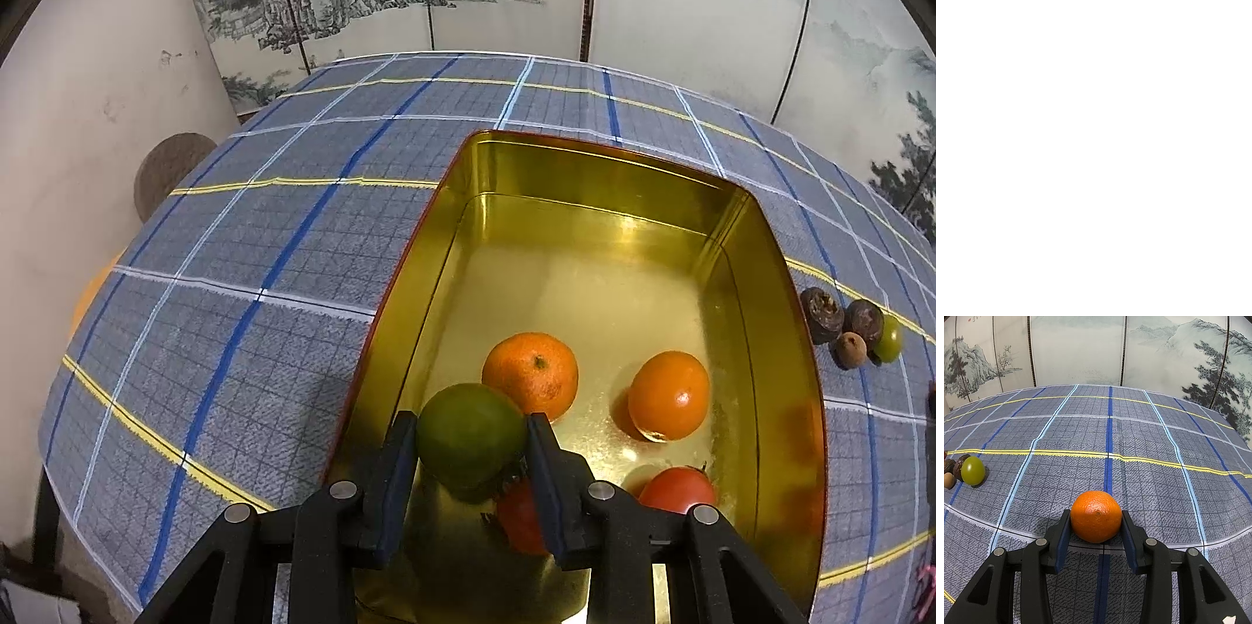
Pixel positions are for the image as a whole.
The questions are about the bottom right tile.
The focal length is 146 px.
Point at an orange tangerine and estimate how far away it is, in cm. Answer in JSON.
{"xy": [1096, 516], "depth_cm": 9.5}
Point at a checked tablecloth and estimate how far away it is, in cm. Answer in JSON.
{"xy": [1144, 470], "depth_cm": 16.3}
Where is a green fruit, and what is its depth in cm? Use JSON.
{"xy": [972, 470], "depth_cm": 12.8}
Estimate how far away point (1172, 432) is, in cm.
22.4
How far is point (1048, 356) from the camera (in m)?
0.54
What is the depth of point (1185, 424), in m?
0.25
